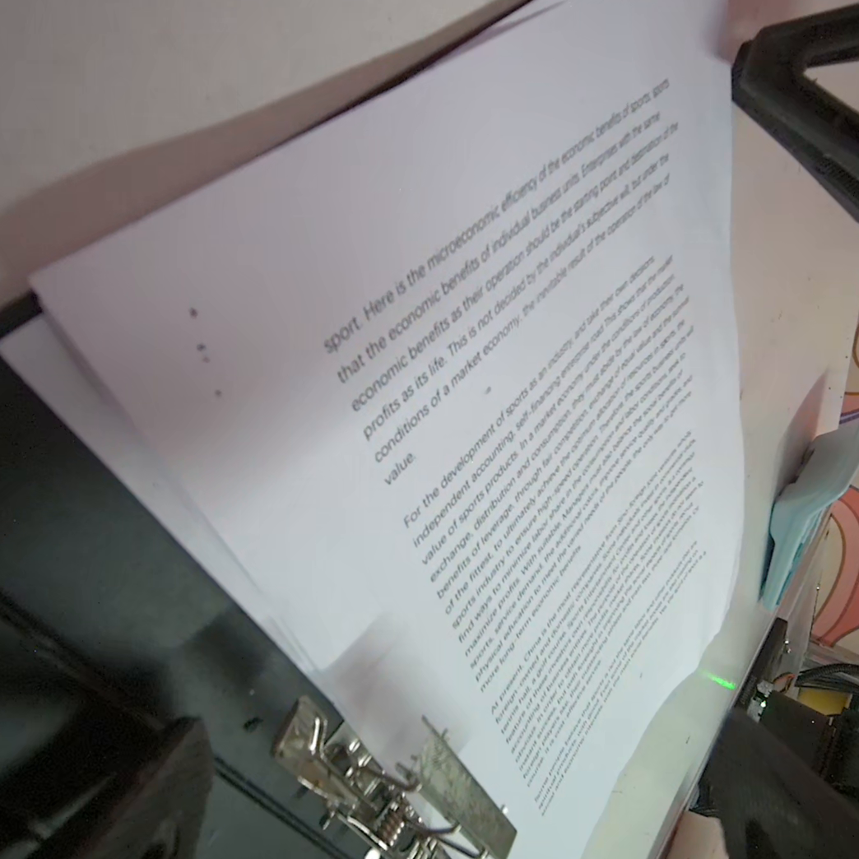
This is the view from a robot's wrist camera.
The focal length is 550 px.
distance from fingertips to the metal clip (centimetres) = 5.0
